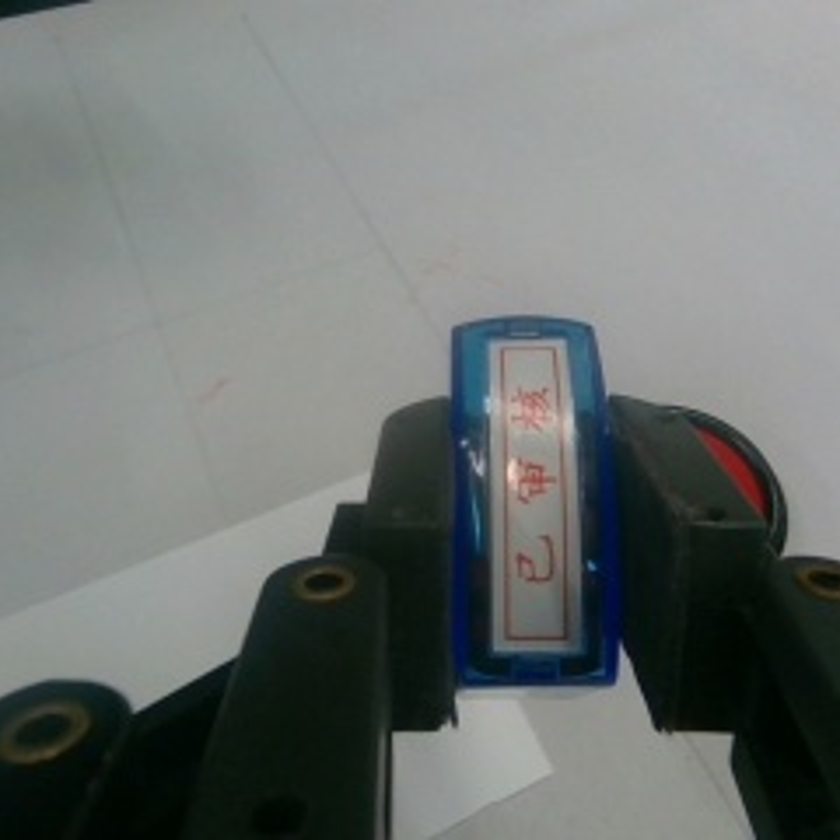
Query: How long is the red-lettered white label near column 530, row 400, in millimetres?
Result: Approx. 38mm.
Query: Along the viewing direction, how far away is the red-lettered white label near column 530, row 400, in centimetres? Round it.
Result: Approx. 9cm.
